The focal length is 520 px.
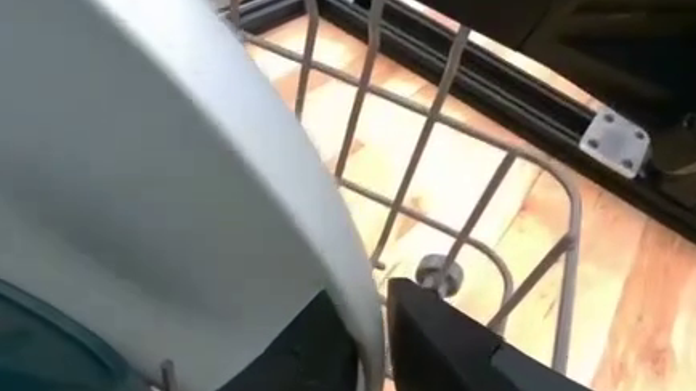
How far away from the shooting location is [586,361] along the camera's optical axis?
32.1cm

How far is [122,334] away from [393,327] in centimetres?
9.6

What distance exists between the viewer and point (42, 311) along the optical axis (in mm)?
145

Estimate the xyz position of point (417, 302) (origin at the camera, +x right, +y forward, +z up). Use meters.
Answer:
(0.012, 0.091, -0.019)

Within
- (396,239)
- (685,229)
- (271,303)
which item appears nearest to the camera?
(271,303)

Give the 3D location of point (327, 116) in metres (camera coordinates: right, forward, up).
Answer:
(-0.017, 0.417, 0.063)

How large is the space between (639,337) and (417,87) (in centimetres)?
26.6

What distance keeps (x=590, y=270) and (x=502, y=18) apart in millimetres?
323

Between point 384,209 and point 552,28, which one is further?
point 384,209

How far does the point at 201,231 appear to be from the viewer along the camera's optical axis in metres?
0.121

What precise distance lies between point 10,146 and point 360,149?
292 millimetres

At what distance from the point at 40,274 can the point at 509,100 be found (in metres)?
0.417

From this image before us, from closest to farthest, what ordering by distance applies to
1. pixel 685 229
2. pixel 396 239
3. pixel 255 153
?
1. pixel 255 153
2. pixel 396 239
3. pixel 685 229

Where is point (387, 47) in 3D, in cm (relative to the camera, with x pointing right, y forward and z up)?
(3.6, 50.0, 14.0)

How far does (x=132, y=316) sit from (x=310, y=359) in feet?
0.334

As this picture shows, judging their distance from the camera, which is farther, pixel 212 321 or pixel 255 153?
pixel 212 321

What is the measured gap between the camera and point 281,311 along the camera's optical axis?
0.413 ft

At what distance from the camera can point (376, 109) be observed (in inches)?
17.28

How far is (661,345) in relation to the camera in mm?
346

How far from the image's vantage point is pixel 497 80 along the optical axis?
498 mm

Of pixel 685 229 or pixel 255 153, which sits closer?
pixel 255 153

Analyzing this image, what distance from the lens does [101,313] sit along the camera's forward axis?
0.150 metres

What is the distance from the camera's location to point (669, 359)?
1.113 ft
